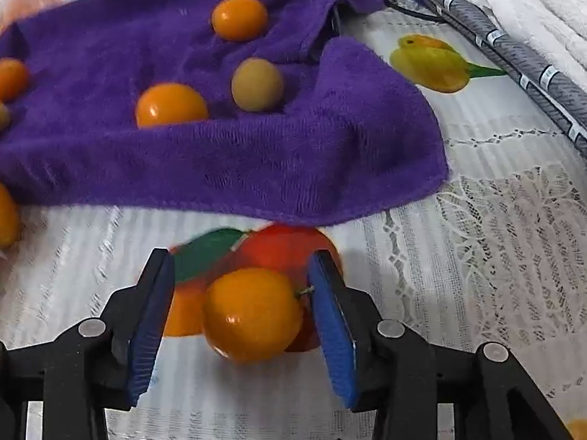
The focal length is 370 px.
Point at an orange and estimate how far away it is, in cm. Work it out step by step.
Location: (240, 18)
Opposite edges: (211, 18), (268, 18)
Apparent size = 268 - 211 = 57 px
Physical size: about 3.7 cm
Distance from the camera = focal length * physical size / apparent size = 370 * 3.7 / 57 = 24.0 cm
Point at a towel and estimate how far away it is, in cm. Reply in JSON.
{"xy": [352, 144], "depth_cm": 12.9}
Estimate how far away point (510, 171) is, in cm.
13.5
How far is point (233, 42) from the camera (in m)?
0.23
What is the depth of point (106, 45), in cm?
28.2
